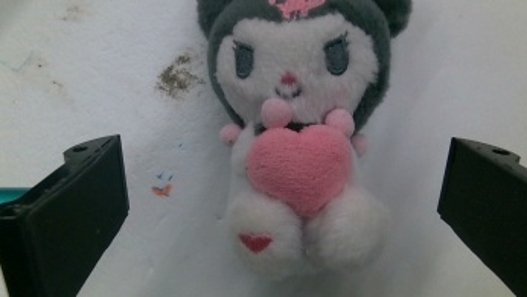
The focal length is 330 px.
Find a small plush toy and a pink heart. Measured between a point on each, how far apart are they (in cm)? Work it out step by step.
Small plush toy: pixel (302, 20), depth: about 10.0 cm
Pink heart: pixel (300, 165), depth: about 8.8 cm
Offset across the image: about 4.3 cm
Depth offset = 10.0 - 8.8 = 1.2 cm
Total distance = sqrt(offset across the image^2 + depth offset^2) = sqrt(4.3^2 + 1.2^2) = 4.5 cm
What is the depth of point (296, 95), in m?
0.101
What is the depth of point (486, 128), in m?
0.135
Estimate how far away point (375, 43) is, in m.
0.101
